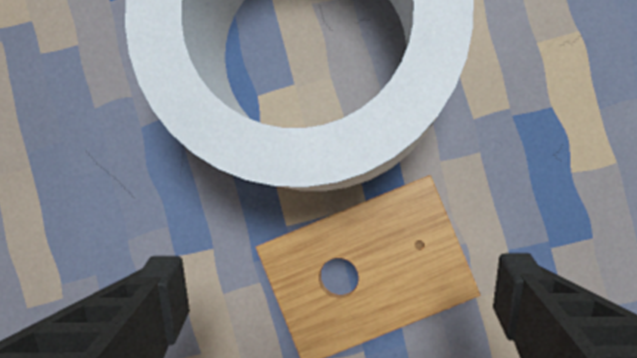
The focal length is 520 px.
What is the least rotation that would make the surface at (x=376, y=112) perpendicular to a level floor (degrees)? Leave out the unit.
90
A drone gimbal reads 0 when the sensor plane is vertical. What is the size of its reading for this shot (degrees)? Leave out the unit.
82
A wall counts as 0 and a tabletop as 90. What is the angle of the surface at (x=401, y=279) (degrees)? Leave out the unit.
90
